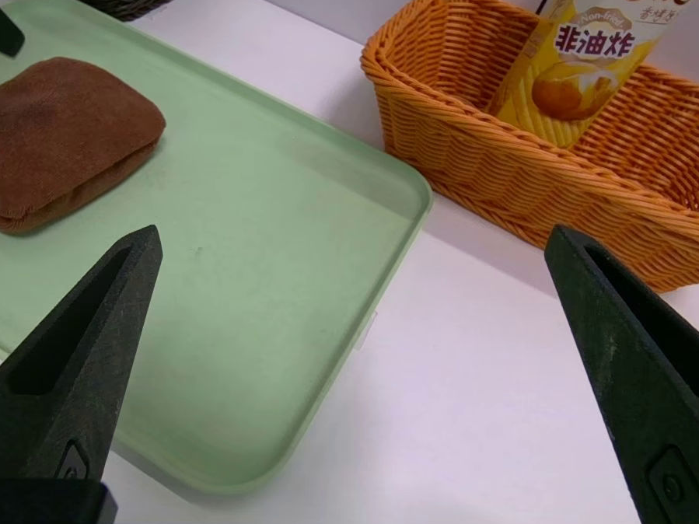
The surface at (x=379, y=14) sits 48.8 centimetres from the camera.
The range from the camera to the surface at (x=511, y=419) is 28.5 centimetres.
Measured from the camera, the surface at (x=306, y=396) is 26.0 centimetres away.
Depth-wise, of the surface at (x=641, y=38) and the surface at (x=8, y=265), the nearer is the surface at (x=8, y=265).
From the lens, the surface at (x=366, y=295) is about 31.1 centimetres away.
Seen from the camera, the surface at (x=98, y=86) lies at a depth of 29.5 centimetres.
